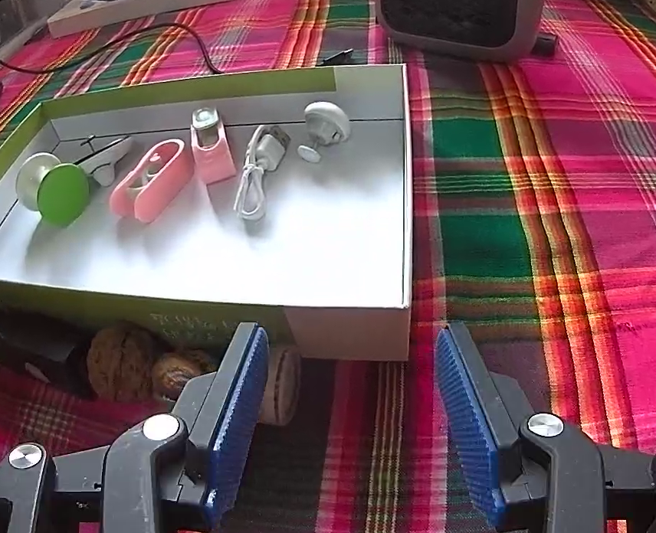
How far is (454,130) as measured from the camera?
24.4 cm

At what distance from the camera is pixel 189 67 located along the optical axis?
0.33m

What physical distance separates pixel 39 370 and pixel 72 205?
0.344 ft

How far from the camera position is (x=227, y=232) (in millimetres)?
213

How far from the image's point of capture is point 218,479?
0.08 metres

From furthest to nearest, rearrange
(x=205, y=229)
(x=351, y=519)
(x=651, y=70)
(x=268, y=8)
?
(x=268, y=8), (x=651, y=70), (x=205, y=229), (x=351, y=519)

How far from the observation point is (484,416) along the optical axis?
0.08m

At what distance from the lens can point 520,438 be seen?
0.08m

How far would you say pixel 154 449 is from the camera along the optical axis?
2.97 inches

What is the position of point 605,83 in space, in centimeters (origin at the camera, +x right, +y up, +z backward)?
(18.8, 11.9, -26.1)

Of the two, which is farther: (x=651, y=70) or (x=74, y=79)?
(x=74, y=79)

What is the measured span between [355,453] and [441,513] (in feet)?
0.11

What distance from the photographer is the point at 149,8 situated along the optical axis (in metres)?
0.43

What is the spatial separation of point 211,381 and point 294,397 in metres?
0.06

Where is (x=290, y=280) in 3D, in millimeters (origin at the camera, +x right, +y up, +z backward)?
(-15, -6, -192)

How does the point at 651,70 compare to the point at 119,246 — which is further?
the point at 651,70

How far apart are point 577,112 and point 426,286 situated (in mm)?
160

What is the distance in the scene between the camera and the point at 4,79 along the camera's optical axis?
15.89 inches

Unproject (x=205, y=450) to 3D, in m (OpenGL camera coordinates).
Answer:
(-0.022, -0.033, -0.077)

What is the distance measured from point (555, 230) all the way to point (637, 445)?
10.2 cm

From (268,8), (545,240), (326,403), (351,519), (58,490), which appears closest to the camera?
(58,490)

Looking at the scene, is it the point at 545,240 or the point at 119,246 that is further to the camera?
the point at 119,246

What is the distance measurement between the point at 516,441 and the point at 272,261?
0.14 meters
